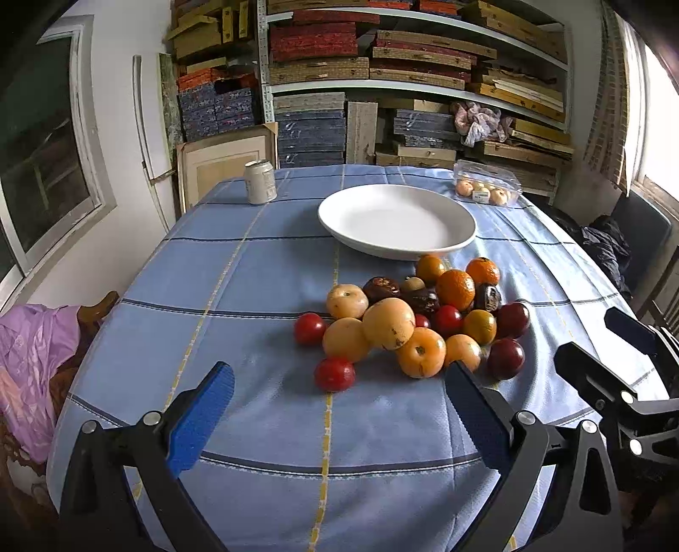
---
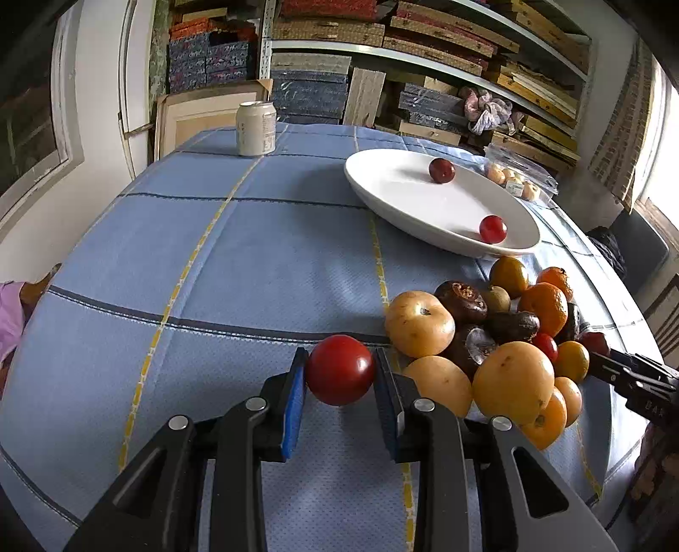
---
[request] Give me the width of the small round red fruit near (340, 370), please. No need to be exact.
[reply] 1 inch
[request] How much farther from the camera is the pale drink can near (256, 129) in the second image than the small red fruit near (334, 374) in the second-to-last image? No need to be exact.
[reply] 5 inches
